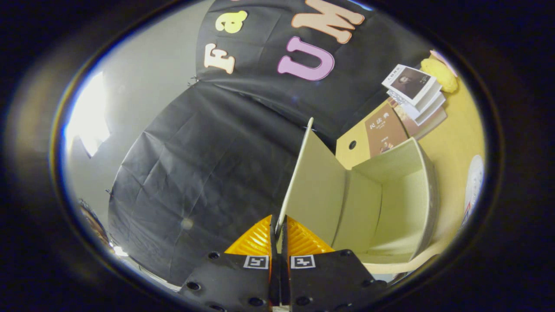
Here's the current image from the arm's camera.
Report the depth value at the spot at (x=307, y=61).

roughly 24.3 inches

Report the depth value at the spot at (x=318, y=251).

roughly 3.0 inches

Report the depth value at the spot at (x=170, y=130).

roughly 28.5 inches

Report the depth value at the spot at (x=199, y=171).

roughly 27.9 inches

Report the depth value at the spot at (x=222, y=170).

roughly 29.7 inches

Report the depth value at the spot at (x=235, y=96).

roughly 37.2 inches

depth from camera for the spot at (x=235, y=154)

roughly 32.1 inches

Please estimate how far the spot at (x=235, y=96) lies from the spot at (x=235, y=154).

roughly 21.4 inches

